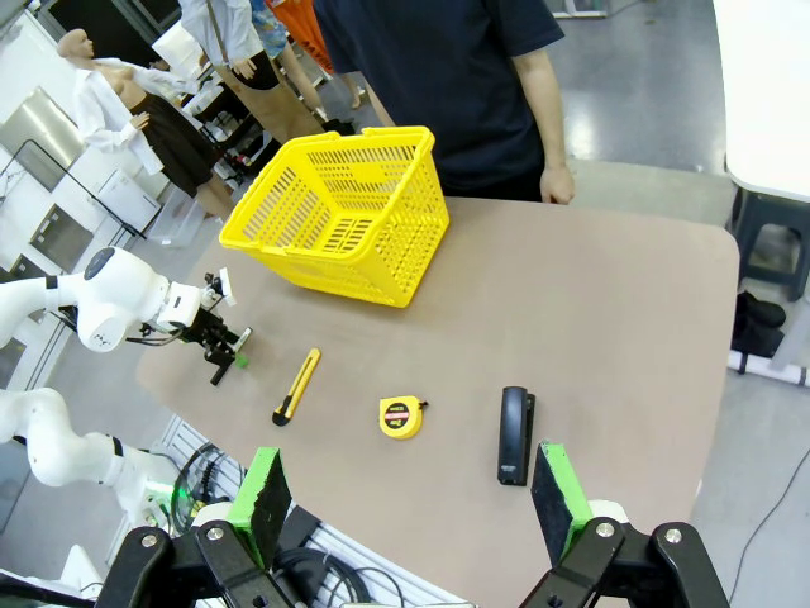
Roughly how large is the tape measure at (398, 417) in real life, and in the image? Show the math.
Real size ≈ 6.0 cm
Endpoints: (380, 417), (422, 417)
Apparent size = 422 - 380 = 42 px
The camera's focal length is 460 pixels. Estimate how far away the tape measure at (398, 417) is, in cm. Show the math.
Distance from the camera = focal length * real size / apparent size = 460 * 6.0 / 42 = 65.7 cm
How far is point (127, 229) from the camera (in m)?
3.343
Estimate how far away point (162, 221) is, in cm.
310.8
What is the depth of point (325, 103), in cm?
319.8
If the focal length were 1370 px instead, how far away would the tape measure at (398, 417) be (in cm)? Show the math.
Distance from the camera = focal length * real size / apparent size = 1370 * 6.0 / 42 = 195.7 cm
